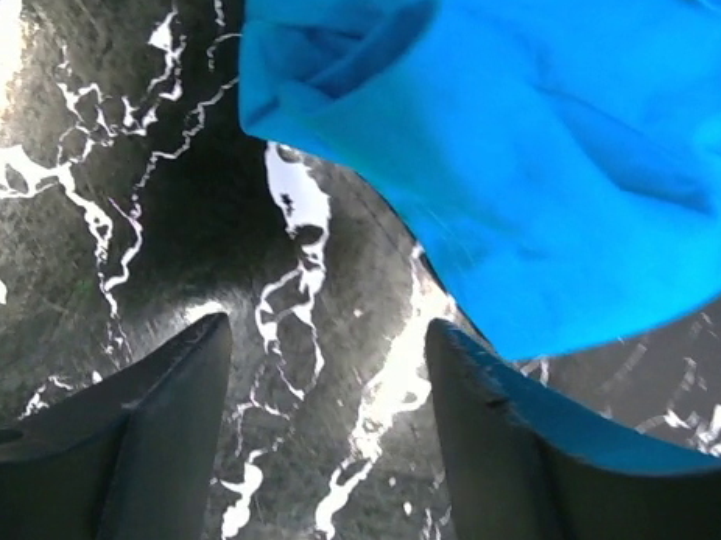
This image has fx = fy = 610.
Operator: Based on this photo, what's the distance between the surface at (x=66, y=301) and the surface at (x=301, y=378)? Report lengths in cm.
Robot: around 7.5 cm
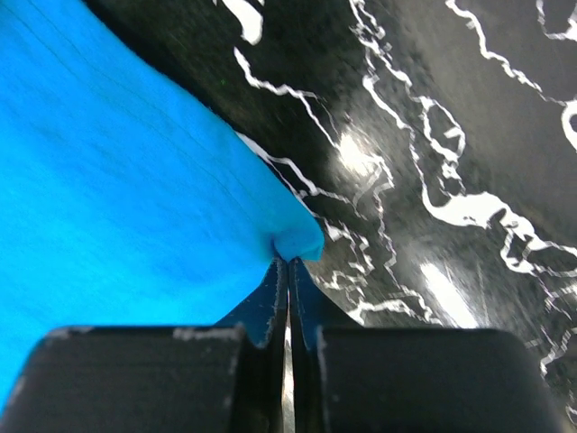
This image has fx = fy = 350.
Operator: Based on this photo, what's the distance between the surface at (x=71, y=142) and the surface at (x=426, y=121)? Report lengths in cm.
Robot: around 12.7 cm
